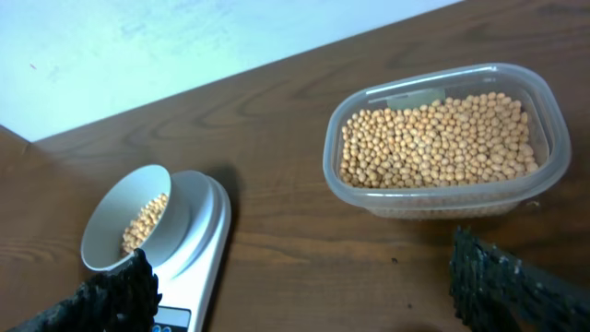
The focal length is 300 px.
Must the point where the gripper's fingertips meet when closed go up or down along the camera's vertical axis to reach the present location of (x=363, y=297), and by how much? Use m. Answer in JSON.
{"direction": "down", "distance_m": 0.074}

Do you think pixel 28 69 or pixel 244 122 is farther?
pixel 28 69

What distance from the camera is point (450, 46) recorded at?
361 mm

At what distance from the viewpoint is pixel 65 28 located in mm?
527

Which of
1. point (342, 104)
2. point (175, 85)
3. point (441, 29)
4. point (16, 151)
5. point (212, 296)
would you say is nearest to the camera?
point (342, 104)

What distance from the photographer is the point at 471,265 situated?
81 millimetres

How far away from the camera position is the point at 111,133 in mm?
664

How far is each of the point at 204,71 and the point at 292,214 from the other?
0.368m

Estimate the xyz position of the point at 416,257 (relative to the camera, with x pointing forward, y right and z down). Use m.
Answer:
(0.243, 0.101, 0.076)

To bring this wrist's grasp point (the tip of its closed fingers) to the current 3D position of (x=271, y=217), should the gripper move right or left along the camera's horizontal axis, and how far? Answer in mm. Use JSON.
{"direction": "left", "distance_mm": 23}

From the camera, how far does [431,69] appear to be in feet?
1.157

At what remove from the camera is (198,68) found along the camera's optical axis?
55.6 centimetres

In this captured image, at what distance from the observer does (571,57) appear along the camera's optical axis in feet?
0.942

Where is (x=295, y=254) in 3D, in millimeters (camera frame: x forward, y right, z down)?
(293, 3, 88)

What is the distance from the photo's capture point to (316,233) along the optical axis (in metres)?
0.296

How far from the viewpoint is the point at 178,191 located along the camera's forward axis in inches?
12.31

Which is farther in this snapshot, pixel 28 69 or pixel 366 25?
pixel 28 69

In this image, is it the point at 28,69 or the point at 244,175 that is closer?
the point at 244,175

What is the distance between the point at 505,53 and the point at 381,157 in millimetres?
205

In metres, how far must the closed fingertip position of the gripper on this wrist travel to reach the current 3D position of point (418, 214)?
0.176

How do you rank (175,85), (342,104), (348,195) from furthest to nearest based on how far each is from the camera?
1. (175,85)
2. (342,104)
3. (348,195)

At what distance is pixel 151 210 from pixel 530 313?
13.99 inches

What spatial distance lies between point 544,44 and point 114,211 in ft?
1.658

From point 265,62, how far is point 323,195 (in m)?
0.306

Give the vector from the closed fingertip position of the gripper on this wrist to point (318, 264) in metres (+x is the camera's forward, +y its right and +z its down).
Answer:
(0.182, 0.025, 0.057)

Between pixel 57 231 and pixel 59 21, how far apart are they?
36.9cm

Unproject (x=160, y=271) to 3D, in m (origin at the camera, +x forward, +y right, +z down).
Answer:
(0.308, -0.136, 0.111)
